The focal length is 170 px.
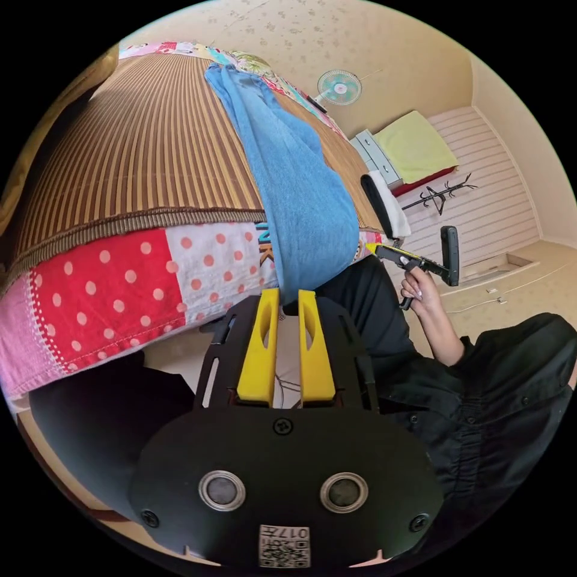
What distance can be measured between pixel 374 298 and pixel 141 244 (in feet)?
1.801

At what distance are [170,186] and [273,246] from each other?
0.127 metres

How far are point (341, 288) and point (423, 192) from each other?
2534 mm

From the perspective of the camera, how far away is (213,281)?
5.91 inches

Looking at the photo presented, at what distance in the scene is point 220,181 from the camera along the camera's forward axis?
153mm

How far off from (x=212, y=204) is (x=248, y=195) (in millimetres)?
53

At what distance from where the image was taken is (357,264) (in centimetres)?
55.0

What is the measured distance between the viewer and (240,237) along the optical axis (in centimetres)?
16.5

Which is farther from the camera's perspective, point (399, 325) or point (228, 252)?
point (399, 325)

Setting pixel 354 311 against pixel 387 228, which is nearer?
pixel 354 311

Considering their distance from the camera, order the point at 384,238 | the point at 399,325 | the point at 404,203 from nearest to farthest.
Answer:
1. the point at 399,325
2. the point at 384,238
3. the point at 404,203

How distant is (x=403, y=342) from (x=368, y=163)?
7.827ft

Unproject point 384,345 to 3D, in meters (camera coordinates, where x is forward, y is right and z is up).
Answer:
(0.447, 0.278, -0.148)

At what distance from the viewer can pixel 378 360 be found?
0.433 meters

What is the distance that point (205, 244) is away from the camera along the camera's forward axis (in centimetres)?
13.7

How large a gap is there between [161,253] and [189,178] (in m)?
0.087

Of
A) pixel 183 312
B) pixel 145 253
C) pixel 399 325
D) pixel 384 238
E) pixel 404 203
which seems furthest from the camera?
pixel 404 203

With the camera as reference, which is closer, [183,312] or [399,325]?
[183,312]

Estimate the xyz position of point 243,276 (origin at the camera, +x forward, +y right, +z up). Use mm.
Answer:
(179, -51, 20)

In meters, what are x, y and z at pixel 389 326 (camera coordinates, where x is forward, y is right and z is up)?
(0.457, 0.300, -0.092)

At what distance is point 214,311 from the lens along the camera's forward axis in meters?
0.168

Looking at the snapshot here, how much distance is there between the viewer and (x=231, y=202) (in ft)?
0.515

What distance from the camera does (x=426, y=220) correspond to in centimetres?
185.3
